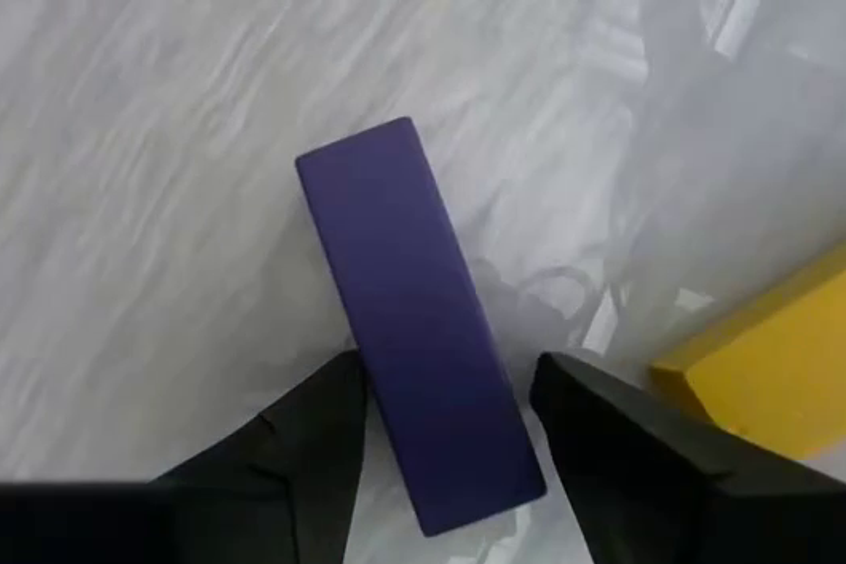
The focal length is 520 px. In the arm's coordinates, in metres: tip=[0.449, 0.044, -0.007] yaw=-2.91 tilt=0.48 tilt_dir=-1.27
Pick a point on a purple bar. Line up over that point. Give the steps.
Purple bar: pixel (415, 320)
Where the gripper would land: (444, 376)
Offset right in the picture ≈ -0.006 m
Offset up in the picture ≈ 0.011 m
Picture right, in the arm's axes = (cos(yaw), sin(yaw)) = (cos(-2.91), sin(-2.91)) = (-0.973, -0.230)
Picture up, in the arm's axes = (-sin(yaw), cos(yaw)) = (0.230, -0.973)
Move = offset right × picture right + offset up × picture up = -0.006 × (-0.973, -0.230) + 0.011 × (0.230, -0.973) = (0.008, -0.009) m
Target = tip + move = (0.449, 0.044) + (0.008, -0.009) = (0.457, 0.035) m
Length of the move = √(0.008² + (-0.009)²) = 0.012 m
Already lined up (within 0.02 m)? 0.012 < 0.02, so yes
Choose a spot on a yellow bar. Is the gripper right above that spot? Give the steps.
Yellow bar: pixel (805, 345)
Where the gripper would land: (444, 376)
Offset right in the picture ≈ 0.059 m
Offset up in the picture ≈ 0.006 m
Picture right, in the arm's axes = (cos(yaw), sin(yaw)) = (cos(-2.91), sin(-2.91)) = (-0.973, -0.230)
Picture up, in the arm's axes = (-sin(yaw), cos(yaw)) = (0.230, -0.973)
Move = offset right × picture right + offset up × picture up = 0.059 × (-0.973, -0.230) + 0.006 × (0.230, -0.973) = (-0.056, -0.019) m
Target = tip + move = (0.449, 0.044) + (-0.056, -0.019) = (0.393, 0.025) m
Length of the move = √((-0.056)² + (-0.019)²) = 0.059 m
Lined up (within 0.02 m)? 0.059 ≥ 0.02, so no
